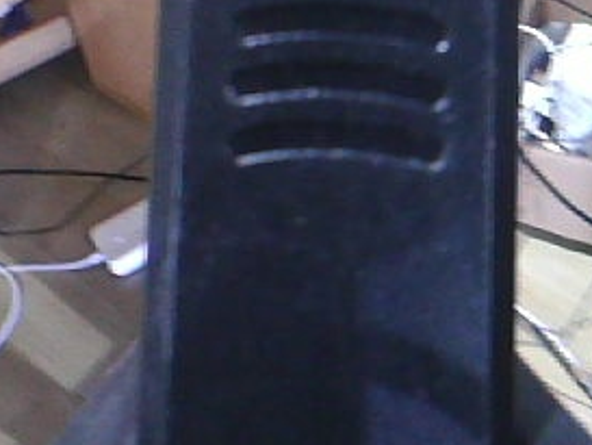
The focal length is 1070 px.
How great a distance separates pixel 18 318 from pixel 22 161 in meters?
0.280

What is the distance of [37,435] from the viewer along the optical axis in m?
1.287

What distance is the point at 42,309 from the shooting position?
140.6 cm

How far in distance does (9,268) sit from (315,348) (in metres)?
1.409

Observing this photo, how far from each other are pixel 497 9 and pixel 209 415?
0.154ft

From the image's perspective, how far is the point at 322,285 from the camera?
9.8 centimetres

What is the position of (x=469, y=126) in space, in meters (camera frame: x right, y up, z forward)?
(0.017, 0.009, 0.101)

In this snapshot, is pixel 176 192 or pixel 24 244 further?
pixel 24 244

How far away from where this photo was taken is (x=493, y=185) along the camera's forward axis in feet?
0.328

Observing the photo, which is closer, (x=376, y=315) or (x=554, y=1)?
(x=376, y=315)

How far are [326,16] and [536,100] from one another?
4.269 feet

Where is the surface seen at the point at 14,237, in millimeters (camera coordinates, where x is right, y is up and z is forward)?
(-387, -19, 1488)

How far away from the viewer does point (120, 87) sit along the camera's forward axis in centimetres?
160.1

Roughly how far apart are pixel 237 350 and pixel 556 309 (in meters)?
1.274

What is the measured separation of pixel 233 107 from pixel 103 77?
1.561 metres

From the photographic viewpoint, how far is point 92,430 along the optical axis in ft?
0.336

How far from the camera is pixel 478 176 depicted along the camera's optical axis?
3.94 inches

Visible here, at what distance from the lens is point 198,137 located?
0.101 meters

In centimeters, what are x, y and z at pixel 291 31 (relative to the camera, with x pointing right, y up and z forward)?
(0.0, 1.9, 10.3)

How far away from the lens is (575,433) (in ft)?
0.334
